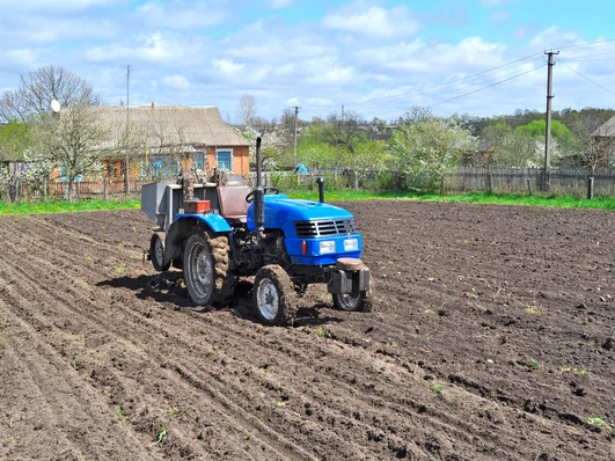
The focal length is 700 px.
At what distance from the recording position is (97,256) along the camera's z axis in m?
14.1

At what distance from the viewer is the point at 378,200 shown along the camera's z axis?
2894cm

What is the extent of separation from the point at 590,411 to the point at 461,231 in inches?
458

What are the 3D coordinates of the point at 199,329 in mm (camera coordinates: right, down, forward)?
(-1244, 1143, 8102)

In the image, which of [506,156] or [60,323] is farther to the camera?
[506,156]

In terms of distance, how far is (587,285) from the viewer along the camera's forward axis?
34.1ft

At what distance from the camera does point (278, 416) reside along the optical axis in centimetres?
547

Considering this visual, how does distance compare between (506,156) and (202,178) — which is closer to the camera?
(202,178)

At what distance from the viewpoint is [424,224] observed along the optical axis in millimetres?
18972

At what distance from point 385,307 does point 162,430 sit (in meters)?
4.45

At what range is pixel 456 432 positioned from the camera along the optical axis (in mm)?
5143

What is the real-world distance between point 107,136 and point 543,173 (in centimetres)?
1851

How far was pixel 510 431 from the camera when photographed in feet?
16.9

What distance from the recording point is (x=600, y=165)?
33.7 meters

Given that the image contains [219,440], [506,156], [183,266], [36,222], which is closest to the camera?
[219,440]

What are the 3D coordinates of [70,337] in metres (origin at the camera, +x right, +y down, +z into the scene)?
(-2.69, 1.21, 7.95)

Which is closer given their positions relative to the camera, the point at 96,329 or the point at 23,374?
the point at 23,374

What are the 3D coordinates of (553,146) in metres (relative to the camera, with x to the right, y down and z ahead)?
(16.31, -5.58, 46.75)

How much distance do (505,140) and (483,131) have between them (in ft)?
73.8

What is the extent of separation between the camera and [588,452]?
4.83 meters

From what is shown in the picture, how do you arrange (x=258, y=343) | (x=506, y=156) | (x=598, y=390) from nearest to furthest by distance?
(x=598, y=390)
(x=258, y=343)
(x=506, y=156)

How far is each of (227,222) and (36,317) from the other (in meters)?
2.69

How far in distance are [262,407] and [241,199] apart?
4393 millimetres
